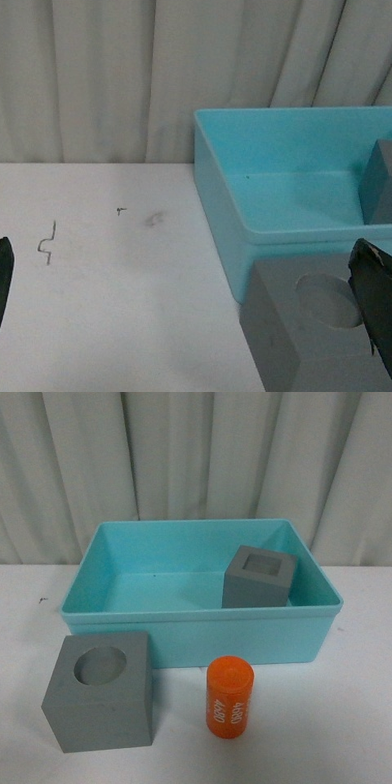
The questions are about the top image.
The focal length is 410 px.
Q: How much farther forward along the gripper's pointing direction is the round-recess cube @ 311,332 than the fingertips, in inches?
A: 4.1 in.
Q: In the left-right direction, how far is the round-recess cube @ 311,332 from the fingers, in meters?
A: 0.113 m right.
